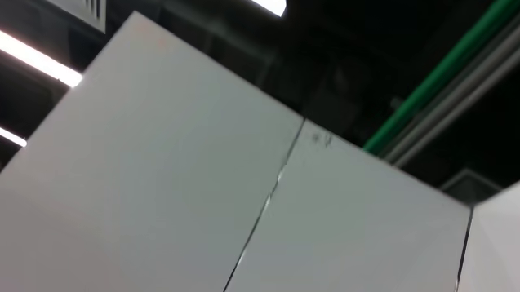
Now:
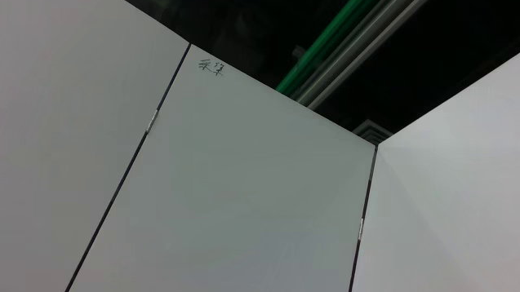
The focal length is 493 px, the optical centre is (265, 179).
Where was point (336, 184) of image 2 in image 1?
[432, 246]
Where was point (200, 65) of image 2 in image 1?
[312, 140]
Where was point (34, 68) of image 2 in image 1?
[186, 148]
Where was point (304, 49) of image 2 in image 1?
[402, 99]
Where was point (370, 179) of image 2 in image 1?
[465, 241]
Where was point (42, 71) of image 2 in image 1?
[191, 150]
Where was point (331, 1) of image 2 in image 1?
[429, 56]
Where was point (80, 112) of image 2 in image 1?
[218, 183]
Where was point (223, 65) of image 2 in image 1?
[331, 137]
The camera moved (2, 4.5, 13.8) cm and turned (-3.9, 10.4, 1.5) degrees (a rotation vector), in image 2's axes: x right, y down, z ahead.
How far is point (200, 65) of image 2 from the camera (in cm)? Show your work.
Same point in image 1: (312, 140)
Lens distortion: small
With the camera's turn undone = (312, 140) rotated by (3.9, -10.4, -1.5) degrees = (221, 106)
Parallax in y = 106 − 65 = 41 px
Pixels from centre = 106 − 179 = -73 px
Depth = (focal length × move down − pixels from centre × move ahead) / parallax = (493 × 4.5 − (-73) × 13.8) / 41 = (2218.5 − (-1007.4)) / 41 = 3225.9 / 41 = 78.7 cm
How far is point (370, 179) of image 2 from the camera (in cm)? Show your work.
Same point in image 1: (465, 241)
Lens distortion: small
With the camera's turn undone = (465, 241) rotated by (3.9, -10.4, -1.5) degrees = (367, 201)
Parallax in y = 201 − 179 = 22 px
Pixels from centre = 201 − 179 = 22 px
Depth = (focal length × move down − pixels from centre × move ahead) / parallax = (493 × 4.5 − 22 × 13.8) / 22 = (2218.5 − 303.6) / 22 = 1914.9 / 22 = 87.0 cm
